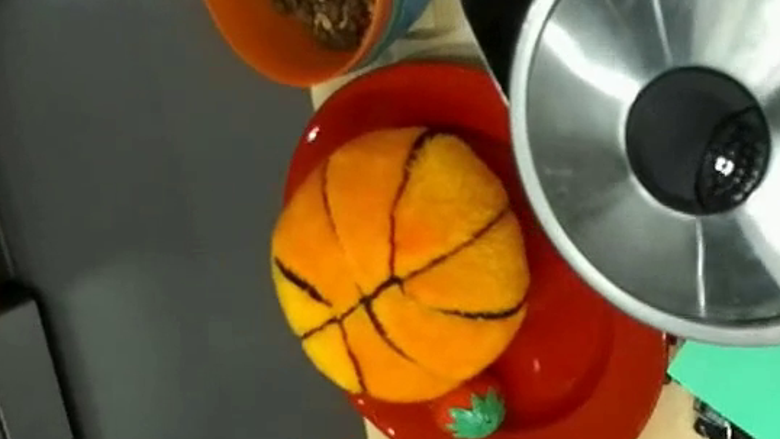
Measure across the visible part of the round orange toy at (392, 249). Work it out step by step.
Real span ≈ 13.4 cm
Opposite edges: (334, 152), (469, 377)
Span in pixels = √((469 − 334)² + (377 − 152)²) = 262 px
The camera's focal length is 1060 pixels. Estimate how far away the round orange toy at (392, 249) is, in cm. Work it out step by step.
Depth = focal length × real span ÷ span in pixels = 1060 × 13.4 ÷ 262 = 54.2 cm
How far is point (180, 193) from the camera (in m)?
2.196
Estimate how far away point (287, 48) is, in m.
0.557
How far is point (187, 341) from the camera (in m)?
2.401
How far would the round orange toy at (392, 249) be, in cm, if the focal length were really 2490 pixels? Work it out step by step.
Depth = focal length × real span ÷ span in pixels = 2490 × 13.4 ÷ 262 = 127.4 cm
